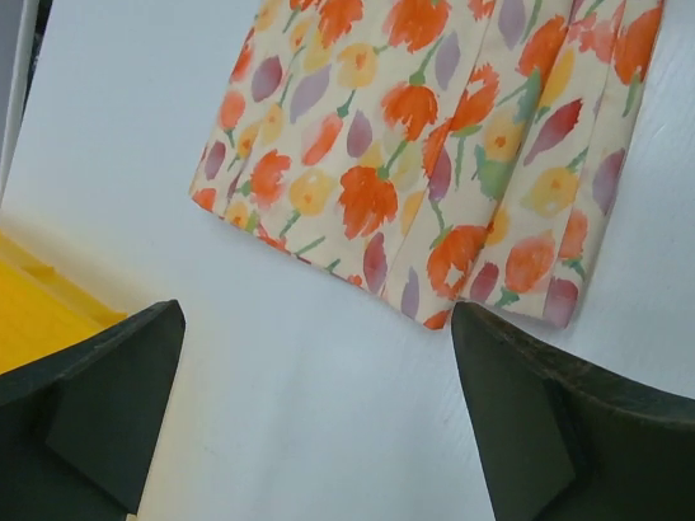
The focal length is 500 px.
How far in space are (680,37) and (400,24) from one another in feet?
0.482

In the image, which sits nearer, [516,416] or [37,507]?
[37,507]

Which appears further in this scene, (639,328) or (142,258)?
(142,258)

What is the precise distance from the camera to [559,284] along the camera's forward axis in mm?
248

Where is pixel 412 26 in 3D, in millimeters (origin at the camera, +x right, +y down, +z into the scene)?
(39, -142, 299)

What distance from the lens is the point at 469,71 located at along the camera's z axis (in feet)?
0.926

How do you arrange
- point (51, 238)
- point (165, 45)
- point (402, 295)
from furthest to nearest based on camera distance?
point (51, 238)
point (165, 45)
point (402, 295)

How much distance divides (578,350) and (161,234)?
0.321m

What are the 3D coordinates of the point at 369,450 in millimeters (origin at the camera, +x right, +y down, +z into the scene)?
(13, 118, 311)

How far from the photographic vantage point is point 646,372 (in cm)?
23.9

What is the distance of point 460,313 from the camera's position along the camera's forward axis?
14.1 cm

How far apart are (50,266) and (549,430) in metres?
0.519

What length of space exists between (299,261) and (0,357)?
45.0 cm

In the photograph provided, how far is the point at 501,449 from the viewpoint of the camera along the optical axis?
0.354 feet

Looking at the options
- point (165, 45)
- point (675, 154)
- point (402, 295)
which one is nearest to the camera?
point (675, 154)

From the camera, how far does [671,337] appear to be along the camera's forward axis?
234 millimetres

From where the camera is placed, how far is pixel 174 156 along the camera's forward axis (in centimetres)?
40.4

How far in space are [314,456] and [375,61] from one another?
0.259 m

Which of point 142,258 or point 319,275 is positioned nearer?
point 319,275

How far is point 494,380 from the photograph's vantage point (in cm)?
11.1

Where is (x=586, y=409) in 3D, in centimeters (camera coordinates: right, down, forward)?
(3.4, 2.1, 7.1)

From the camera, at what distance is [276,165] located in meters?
0.332
